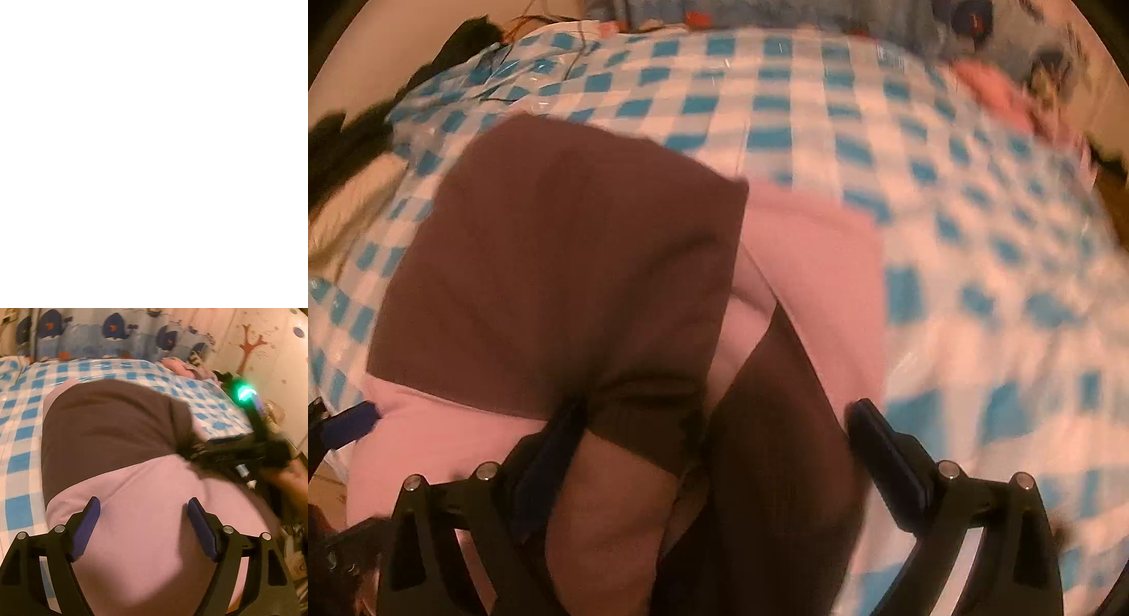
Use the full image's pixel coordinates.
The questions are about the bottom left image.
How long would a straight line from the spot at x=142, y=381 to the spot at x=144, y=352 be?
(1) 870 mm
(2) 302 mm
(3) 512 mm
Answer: 3
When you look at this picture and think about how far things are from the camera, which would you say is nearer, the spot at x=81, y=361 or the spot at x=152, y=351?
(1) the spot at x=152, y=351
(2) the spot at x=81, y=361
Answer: 2
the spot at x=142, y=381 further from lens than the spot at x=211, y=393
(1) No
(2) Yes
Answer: 1
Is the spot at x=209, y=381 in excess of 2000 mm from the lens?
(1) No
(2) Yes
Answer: 1
